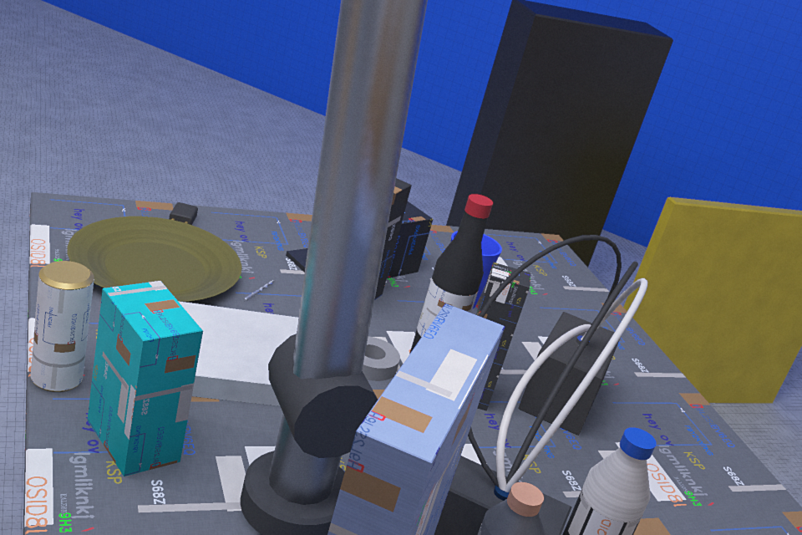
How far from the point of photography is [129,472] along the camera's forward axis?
94.5 centimetres

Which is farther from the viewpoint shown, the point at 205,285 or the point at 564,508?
the point at 205,285

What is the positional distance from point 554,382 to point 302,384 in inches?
16.63

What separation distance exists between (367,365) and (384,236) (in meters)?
0.40

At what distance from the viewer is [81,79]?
3.67 metres

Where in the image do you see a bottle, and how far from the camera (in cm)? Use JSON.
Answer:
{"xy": [458, 267], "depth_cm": 117.7}

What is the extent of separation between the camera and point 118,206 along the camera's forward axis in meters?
1.43

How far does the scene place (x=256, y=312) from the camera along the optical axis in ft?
3.96

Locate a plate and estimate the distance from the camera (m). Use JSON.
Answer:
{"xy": [156, 256], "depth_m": 1.319}

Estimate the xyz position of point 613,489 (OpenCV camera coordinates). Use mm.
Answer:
(192, 201, 885)

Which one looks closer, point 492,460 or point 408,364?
point 408,364

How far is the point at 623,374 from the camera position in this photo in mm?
1351

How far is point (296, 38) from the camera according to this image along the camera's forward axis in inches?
153.91

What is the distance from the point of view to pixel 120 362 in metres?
0.92

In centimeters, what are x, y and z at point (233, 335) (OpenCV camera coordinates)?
(-19.7, 8.0, 115.0)

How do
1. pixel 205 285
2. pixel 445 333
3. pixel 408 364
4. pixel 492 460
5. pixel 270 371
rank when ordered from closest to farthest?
pixel 408 364, pixel 445 333, pixel 270 371, pixel 492 460, pixel 205 285

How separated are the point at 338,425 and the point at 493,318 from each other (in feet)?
1.07

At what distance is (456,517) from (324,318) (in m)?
0.26

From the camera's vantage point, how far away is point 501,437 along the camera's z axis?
95.3 centimetres
